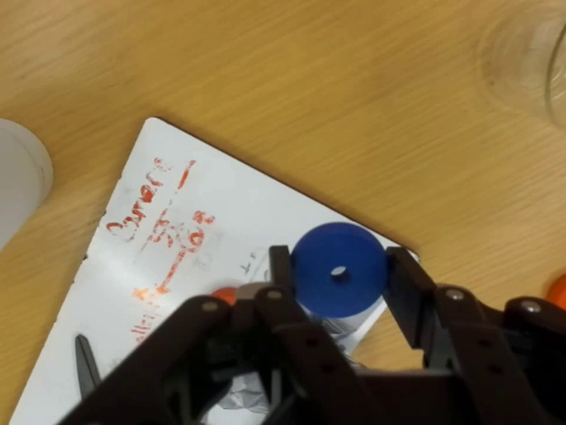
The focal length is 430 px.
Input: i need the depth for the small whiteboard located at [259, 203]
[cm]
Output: 27.3
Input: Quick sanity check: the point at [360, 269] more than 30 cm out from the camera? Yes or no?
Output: No
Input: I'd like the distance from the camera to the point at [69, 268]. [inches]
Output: 11.4
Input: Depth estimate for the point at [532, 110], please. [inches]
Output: 10.6
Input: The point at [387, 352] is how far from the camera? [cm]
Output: 33.4
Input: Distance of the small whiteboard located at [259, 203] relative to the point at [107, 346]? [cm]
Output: 15.6
